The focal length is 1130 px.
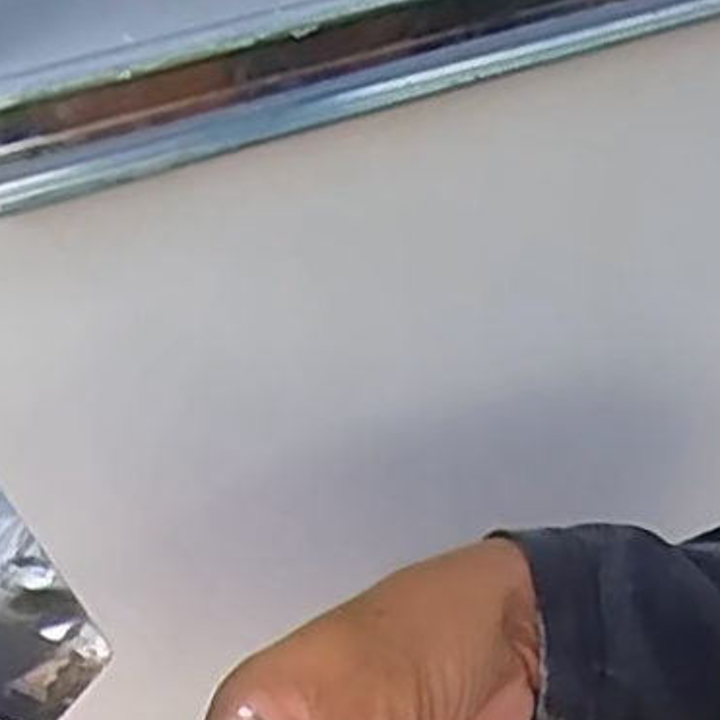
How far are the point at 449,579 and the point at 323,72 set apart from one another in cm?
22.9

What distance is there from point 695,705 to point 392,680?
0.122 metres

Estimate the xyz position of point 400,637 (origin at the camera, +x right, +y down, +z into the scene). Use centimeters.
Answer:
(1.1, 7.8, 31.3)

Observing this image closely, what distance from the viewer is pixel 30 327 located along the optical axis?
0.481 m

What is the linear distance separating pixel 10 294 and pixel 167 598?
7.53 inches

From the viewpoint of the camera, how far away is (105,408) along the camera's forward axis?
511mm

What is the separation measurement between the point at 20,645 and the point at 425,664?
0.359 feet

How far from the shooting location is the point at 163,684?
1.955 feet

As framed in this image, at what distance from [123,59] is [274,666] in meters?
0.230

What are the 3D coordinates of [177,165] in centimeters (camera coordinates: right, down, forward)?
(-7.2, -7.6, 45.0)

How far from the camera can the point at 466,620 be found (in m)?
0.323

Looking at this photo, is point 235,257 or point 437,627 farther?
point 235,257

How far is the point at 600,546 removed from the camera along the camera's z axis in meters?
0.357

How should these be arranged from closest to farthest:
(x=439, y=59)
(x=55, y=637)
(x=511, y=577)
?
(x=55, y=637)
(x=511, y=577)
(x=439, y=59)

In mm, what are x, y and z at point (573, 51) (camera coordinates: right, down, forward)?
(96, -139, 505)

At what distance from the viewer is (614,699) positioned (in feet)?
1.158

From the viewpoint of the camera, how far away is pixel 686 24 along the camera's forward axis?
51.1cm

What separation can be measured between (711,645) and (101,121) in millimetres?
294

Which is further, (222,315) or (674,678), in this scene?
(222,315)

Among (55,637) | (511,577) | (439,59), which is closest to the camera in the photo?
(55,637)

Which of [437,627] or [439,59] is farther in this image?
[439,59]

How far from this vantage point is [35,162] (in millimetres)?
441

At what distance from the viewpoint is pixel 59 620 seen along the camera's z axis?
1.008ft
